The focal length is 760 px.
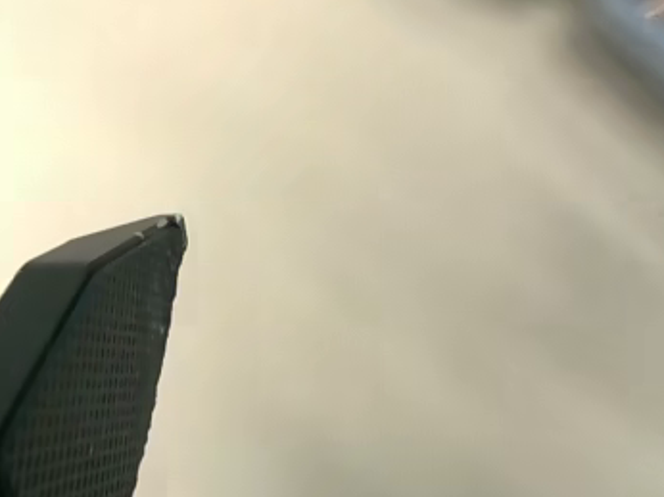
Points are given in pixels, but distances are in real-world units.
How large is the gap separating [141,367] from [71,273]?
0.019m

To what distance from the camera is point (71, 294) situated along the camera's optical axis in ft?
0.234

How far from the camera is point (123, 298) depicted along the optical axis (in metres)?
0.083

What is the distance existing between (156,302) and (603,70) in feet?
0.483

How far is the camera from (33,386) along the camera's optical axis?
0.064 metres

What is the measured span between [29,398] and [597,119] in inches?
6.37

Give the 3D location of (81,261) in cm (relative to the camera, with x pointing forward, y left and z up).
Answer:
(7.7, 2.5, -0.1)

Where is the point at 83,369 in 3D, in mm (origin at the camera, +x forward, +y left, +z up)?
(72, 23, -11)

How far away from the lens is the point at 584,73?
0.636 ft

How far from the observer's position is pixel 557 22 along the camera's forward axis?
199mm

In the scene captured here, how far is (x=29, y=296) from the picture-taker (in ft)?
0.236

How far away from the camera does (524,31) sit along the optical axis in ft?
0.649

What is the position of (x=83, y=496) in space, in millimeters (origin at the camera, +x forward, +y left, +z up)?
(74, 23, -23)

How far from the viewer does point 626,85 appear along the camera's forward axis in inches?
7.60

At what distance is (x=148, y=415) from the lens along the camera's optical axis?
0.310 feet
